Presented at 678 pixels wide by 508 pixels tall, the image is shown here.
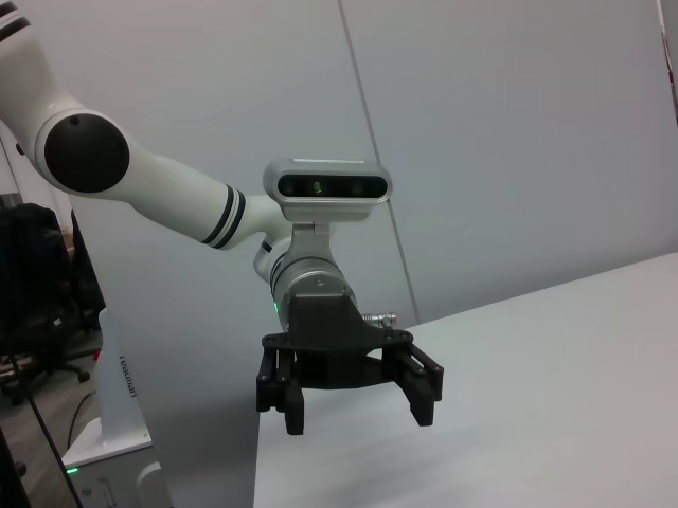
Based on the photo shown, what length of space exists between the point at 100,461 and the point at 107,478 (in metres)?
0.035

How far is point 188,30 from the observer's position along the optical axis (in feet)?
2.701

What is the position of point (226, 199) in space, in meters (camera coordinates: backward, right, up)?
(-0.569, -0.107, 0.050)

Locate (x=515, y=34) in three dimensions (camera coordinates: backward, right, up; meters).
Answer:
(-0.872, 0.228, 0.299)

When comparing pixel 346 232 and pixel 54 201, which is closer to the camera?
pixel 346 232

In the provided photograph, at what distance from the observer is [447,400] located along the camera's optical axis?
65.9 cm

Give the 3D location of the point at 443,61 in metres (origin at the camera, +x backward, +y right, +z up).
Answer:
(-0.867, 0.130, 0.261)

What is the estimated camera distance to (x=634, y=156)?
923 millimetres

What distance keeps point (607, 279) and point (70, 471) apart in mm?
929

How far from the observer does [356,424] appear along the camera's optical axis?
0.660 meters

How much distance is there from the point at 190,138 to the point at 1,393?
2637 millimetres

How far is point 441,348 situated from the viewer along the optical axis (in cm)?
80.8

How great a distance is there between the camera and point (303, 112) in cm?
85.7

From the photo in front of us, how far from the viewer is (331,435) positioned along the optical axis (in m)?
0.652

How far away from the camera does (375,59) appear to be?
2.806ft

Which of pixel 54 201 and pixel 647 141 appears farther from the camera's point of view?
pixel 54 201

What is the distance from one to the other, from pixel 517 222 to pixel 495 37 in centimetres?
25.6

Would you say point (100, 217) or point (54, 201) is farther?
point (54, 201)

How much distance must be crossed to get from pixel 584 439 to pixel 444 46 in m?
0.550

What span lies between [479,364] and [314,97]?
40.6 cm

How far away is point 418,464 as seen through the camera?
56.3cm
